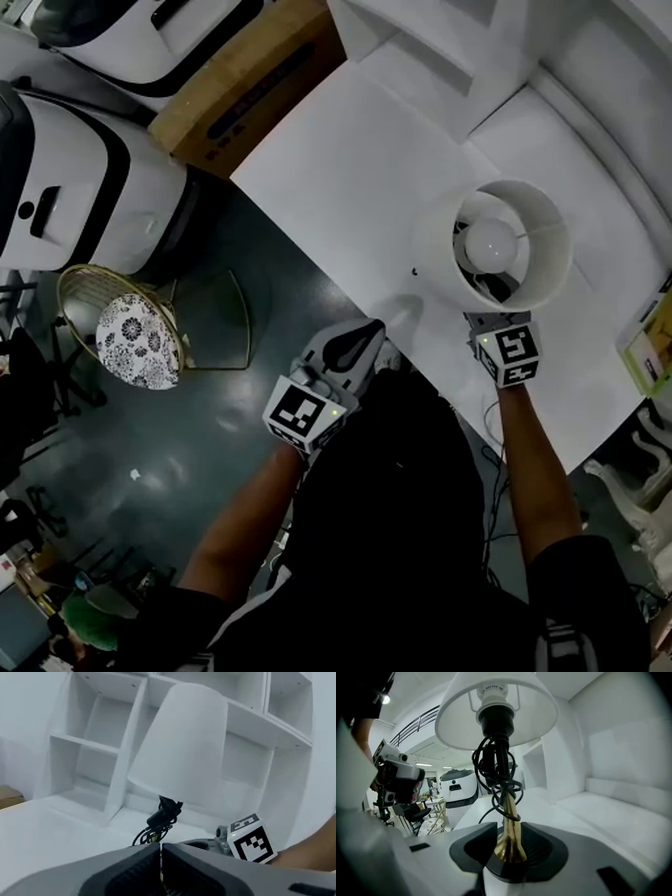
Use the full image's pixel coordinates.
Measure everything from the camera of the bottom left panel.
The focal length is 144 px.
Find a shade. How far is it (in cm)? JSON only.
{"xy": [189, 744], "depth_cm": 18.2}
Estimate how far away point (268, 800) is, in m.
0.639
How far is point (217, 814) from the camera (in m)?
0.696
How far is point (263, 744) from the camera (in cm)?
64.5
